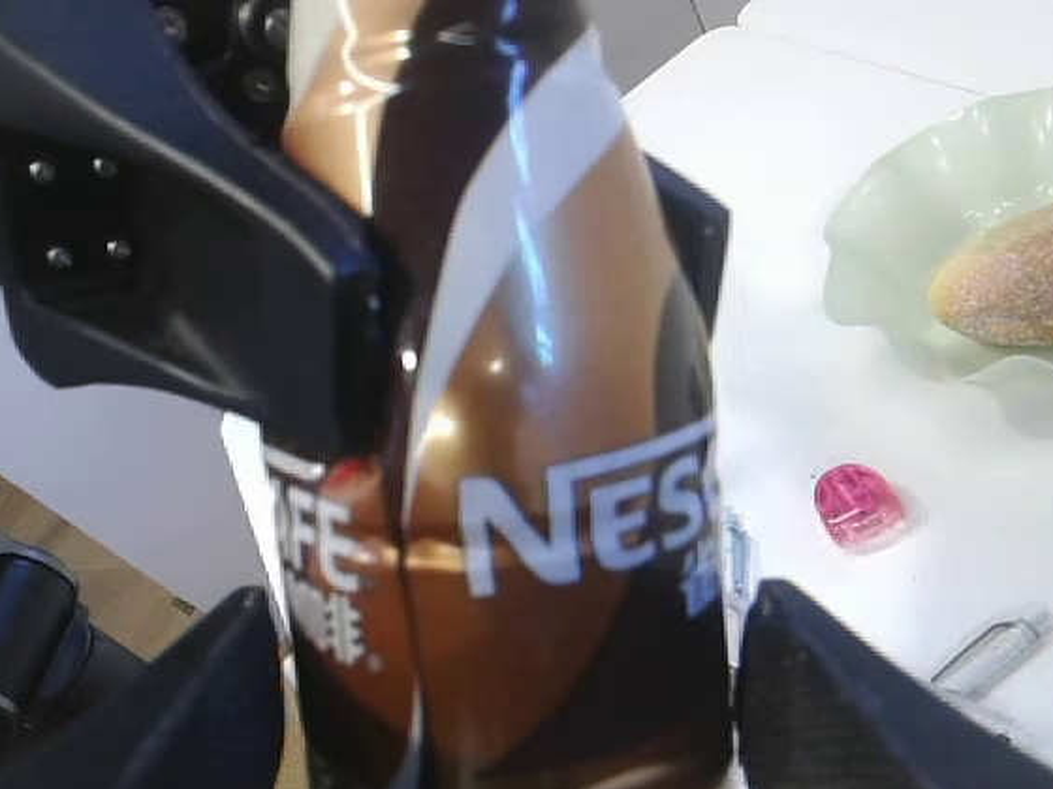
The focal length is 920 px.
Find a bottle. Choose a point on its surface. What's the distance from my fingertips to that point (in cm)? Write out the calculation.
Where the fingertips would meet: at (504, 608), depth ≈ 12.1 cm
Bottle: at (502, 581), depth ≈ 9.4 cm
Ahead = object depth - fingertip depth = 9.4 - 12.1 = -2.7 cm
Right of the fingertips ≈ 0.0 cm
Down from the fingertips ≈ -0.8 cm
Straight-line distance = sqrt(ahead^2 + right^2 + down^2) = sqrt((-2.7)^2 + 0.0^2 + (-0.8)^2) = 2.8 cm
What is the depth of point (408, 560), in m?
0.094
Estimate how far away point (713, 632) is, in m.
0.106
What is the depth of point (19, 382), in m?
1.214
